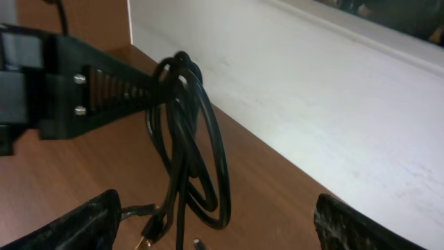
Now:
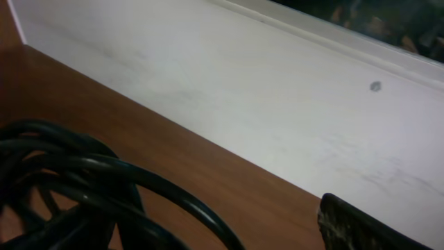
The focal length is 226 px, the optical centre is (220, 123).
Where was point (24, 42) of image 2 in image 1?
[131, 43]
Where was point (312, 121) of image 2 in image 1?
[397, 149]
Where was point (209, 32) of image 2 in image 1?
[296, 47]
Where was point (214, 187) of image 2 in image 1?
[276, 196]
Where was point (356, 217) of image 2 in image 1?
on the gripper
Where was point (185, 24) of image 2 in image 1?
[273, 37]
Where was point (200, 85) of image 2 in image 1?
[277, 96]
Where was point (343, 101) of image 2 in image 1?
[442, 133]
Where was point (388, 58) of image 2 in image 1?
out of view
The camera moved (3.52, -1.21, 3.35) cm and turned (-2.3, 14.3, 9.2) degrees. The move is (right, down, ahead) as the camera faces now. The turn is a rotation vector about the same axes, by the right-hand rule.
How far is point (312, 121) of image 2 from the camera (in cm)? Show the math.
Match in image 1: (397, 149)
Lens distortion: small
Corrected for the turn = (397, 149) rotated by (2.3, -14.3, -9.2) degrees = (320, 116)
Disparity in x = 320 - 312 = 8 px, too small to triangulate
Depth ≈ 50.1 cm
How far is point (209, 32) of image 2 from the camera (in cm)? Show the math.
Match in image 1: (296, 47)
Lens distortion: small
Corrected for the turn = (296, 47) rotated by (2.3, -14.3, -9.2) degrees = (225, 34)
Disparity in x = 225 - 209 = 16 px
Pixels from centre = 225 - 220 = 5 px
Depth = (focal length × move right - pixels from centre × move ahead) / disparity = (226 × 3.52 - 5 × 3.35) / 16 = (795.52 - 16.75) / 16 = 778.77 / 16 = 48.7 cm
